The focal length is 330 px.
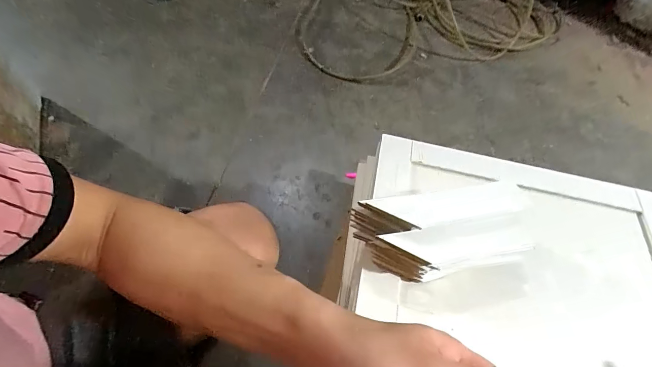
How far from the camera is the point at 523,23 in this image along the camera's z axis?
1370 mm

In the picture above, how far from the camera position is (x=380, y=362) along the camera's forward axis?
192mm

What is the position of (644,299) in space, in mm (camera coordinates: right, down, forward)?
(385, 141, 397)

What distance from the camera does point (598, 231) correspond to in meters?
0.445

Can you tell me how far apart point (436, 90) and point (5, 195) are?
110.2 centimetres

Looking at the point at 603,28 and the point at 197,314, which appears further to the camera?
the point at 603,28

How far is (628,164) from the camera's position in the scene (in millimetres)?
1024

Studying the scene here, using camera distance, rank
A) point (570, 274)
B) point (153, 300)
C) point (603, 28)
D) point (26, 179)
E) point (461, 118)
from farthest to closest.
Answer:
point (603, 28), point (461, 118), point (570, 274), point (153, 300), point (26, 179)

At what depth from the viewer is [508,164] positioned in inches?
18.87

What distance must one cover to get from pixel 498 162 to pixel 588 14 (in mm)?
1660

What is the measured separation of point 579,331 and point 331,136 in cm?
66.4

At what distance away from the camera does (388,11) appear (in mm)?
968

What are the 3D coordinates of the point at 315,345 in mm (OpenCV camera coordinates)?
(-7, 104, 211)

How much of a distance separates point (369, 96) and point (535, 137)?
0.576 m

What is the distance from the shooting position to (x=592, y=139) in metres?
1.072

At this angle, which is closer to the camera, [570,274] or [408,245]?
[408,245]

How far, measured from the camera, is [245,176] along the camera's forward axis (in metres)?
0.864

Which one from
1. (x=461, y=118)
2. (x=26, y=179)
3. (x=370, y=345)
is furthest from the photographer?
(x=461, y=118)

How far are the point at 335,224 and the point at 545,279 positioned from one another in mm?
442

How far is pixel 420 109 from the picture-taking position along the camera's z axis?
3.547 ft

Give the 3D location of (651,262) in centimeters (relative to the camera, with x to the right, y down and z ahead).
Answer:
(42.5, 10.4, 42.9)

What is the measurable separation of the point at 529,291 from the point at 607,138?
97.8 cm

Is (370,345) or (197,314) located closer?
(370,345)
